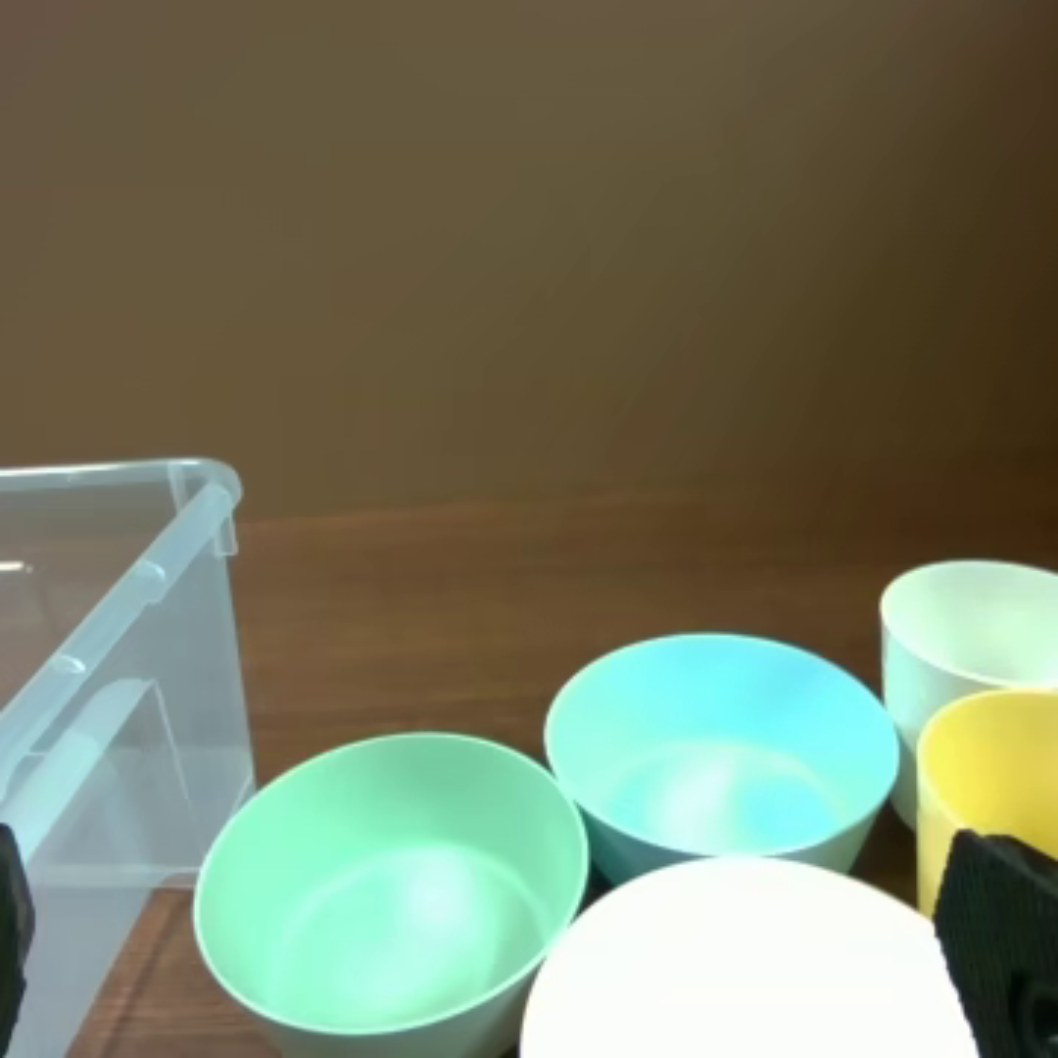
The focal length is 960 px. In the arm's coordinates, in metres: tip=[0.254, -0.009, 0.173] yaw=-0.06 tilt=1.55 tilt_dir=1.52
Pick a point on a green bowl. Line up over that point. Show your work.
Green bowl: at (395, 868)
Going straight down, the gripper lands: below the image
Gap right in the image: about -0.059 m
Gap up in the image: about 0.182 m
Image right, in the arm's axes = (cos(yaw), sin(yaw)) = (cos(-0.06), sin(-0.06)) = (0.998, -0.060)
Image up, in the arm's axes = (-sin(yaw), cos(yaw)) = (0.060, 0.998)
Move = gap right * image right + gap up * image up = -0.059 * (0.998, -0.060) + 0.182 * (0.060, 0.998) = (-0.048, 0.185) m
New position = tip + move = (0.254, -0.009) + (-0.048, 0.185) = (0.206, 0.176) m
Length of the move = sqrt((-0.048)^2 + 0.185^2) = 0.191 m
Lined up already (within 0.02 m)? 0.191 >= 0.02, so no
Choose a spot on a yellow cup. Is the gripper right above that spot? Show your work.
Yellow cup: at (1056, 768)
Going straight down, the gripper lands: below the image
Gap right in the image: about 0.149 m
Gap up in the image: about 0.151 m
Image right, in the arm's axes = (cos(yaw), sin(yaw)) = (cos(-0.06), sin(-0.06)) = (0.998, -0.060)
Image up, in the arm's axes = (-sin(yaw), cos(yaw)) = (0.060, 0.998)
Move = gap right * image right + gap up * image up = 0.149 * (0.998, -0.060) + 0.151 * (0.060, 0.998) = (0.158, 0.142) m
New position = tip + move = (0.254, -0.009) + (0.158, 0.142) = (0.412, 0.133) m
Length of the move = sqrt(0.158^2 + 0.142^2) = 0.212 m
Lined up (within 0.02 m)? 0.212 >= 0.02, so no
